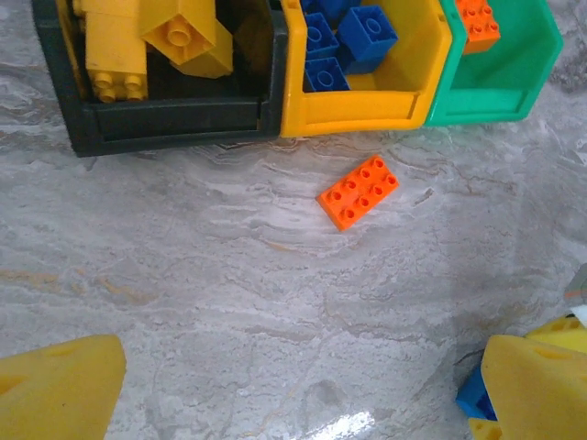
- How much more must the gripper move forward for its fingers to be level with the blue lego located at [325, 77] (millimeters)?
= 222
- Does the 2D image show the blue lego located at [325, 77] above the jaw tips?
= Yes.
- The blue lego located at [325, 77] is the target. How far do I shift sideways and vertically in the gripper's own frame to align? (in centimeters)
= 1.7 to the right / 5.2 up
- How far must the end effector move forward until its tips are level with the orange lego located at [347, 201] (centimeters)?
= 17.7
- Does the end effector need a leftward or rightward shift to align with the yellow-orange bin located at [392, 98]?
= right
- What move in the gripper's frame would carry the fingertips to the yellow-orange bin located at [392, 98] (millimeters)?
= 64 to the right / 40 up / 203 forward
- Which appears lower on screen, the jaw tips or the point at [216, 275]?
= The jaw tips.
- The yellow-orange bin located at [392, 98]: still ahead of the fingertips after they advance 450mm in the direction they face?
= No.
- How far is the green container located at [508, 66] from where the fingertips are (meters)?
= 0.348
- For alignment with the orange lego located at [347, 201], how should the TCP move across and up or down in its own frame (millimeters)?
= 33 to the right / 30 down
